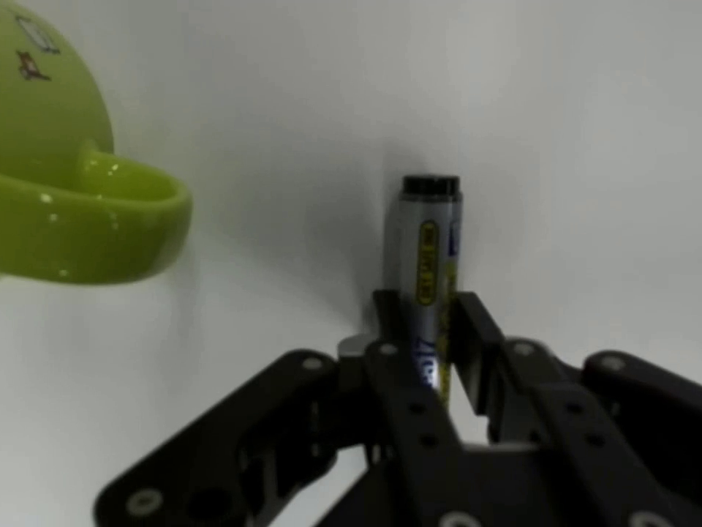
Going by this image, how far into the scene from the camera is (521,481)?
0.090 meters

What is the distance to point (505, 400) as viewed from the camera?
12.5 centimetres

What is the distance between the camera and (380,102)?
0.539 feet

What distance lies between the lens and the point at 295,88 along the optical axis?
0.534 feet

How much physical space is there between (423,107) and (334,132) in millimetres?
28

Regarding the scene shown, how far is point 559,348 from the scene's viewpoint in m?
0.184

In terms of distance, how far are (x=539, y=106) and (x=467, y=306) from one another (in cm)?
6.5

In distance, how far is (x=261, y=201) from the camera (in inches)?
6.70

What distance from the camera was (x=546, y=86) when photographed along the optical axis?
0.164 metres

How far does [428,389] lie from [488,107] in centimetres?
9.8

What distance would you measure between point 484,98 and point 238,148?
77mm

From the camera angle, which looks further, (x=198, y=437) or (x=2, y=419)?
(x=2, y=419)

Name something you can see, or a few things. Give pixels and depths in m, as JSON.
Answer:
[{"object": "marker", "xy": [431, 282], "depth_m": 0.157}]

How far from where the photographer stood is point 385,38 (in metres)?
0.160

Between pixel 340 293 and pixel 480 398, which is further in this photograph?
pixel 340 293

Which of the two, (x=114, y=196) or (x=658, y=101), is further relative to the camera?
(x=658, y=101)

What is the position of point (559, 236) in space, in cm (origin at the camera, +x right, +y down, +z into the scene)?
(6.7, -0.9, 17.5)

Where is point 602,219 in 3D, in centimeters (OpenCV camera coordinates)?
(8.0, -1.4, 17.4)
